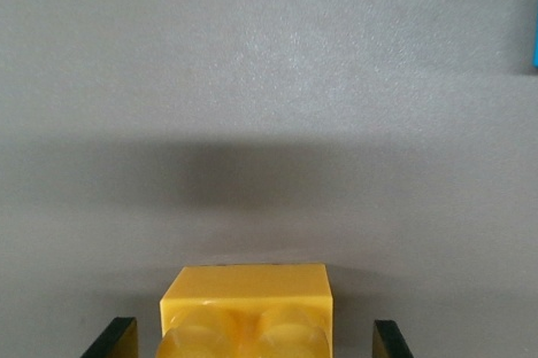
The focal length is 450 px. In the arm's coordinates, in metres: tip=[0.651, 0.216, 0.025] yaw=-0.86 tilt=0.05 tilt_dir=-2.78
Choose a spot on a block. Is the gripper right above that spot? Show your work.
Block: at (248, 320)
Going straight down, the gripper lands at: (256, 333)
Error right in the image ≈ -0.001 m
Error up in the image ≈ 0.009 m
Image right, in the arm's axes = (cos(yaw), sin(yaw)) = (cos(-0.86), sin(-0.86)) = (0.652, -0.758)
Image up, in the arm's axes = (-sin(yaw), cos(yaw)) = (0.758, 0.652)
Move = error right * image right + error up * image up = -0.001 * (0.652, -0.758) + 0.009 * (0.758, 0.652) = (0.006, 0.007) m
Goal = tip + move = (0.651, 0.216) + (0.006, 0.007) = (0.657, 0.223) m
Distance to move = sqrt(0.006^2 + 0.007^2) = 0.009 m
Lined up (within 0.02 m)? 0.009 < 0.02, so yes
